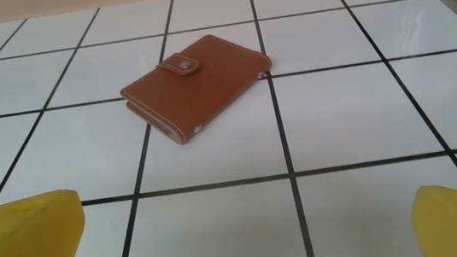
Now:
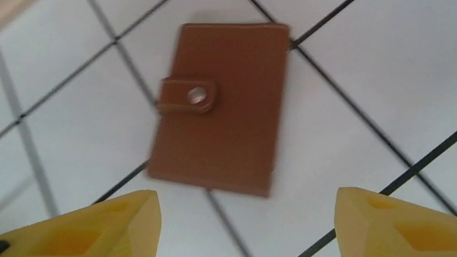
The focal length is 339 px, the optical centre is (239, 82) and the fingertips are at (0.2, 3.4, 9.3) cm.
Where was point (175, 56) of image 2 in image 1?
[190, 46]
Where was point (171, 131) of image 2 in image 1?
[154, 77]
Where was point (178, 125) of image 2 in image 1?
[161, 76]
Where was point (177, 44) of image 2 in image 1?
[196, 42]
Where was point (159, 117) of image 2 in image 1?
[155, 69]
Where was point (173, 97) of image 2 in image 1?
[172, 61]
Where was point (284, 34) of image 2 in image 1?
[264, 62]
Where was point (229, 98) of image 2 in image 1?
[203, 76]
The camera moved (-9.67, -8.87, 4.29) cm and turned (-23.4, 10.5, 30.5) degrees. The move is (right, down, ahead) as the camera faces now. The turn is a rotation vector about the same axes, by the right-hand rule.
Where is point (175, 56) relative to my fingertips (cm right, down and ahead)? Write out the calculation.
Same point in image 1: (190, 46)
Lens distortion: small
With the camera's turn undone = (190, 46) rotated by (23.4, -10.5, -30.5) degrees = (62, -52)
Parallax in x = 62 - 175 = -113 px
Pixels from centre = 62 - 239 = -177 px
Depth = (focal length * move right - pixels from centre * move ahead) / parallax = (339 * (-9.67) - (-177) * 4.29) / (-113) = (-3278.13 - (-759.33)) / (-113) = -2518.8 / (-113) = 22.3 cm
Right of the camera = (x - centre x) * depth / focal length = (175 - 239) * 22.3 / 339 = -4.2 cm
Down from the camera = (y - centre y) * depth / focal length = (56 - 82) * 22.3 / 339 = -1.7 cm
From the fingertips = (right, down, depth) - fingertips = (-4.2, -1.7, 22.3) - (0.2, 3.4, 9.3) = (-4.4, -5.1, 13.0) cm
Would the fingertips close on that exact spot? no
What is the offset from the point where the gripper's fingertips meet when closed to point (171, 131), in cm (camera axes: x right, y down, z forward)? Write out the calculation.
Same point in image 1: (154, 77)
Lens distortion: small
With the camera's turn undone = (154, 77) rotated by (23.4, -10.5, -30.5) degrees = (50, 2)
Parallax in y = 2 - 131 = -129 px
Pixels from centre = 2 - 82 = -80 px
Depth = (focal length * move down - pixels from centre * move ahead) / parallax = (339 * (-8.87) - (-80) * 4.29) / (-129) = (-3006.93 - (-343.2)) / (-129) = -2663.73 / (-129) = 20.6 cm
Right of the camera = (x - centre x) * depth / focal length = (171 - 239) * 20.6 / 339 = -4.1 cm
Down from the camera = (y - centre y) * depth / focal length = (131 - 82) * 20.6 / 339 = 3.0 cm
From the fingertips = (right, down, depth) - fingertips = (-4.1, 3.0, 20.6) - (0.2, 3.4, 9.3) = (-4.3, -0.4, 11.3) cm
Would the fingertips close on that exact spot? no
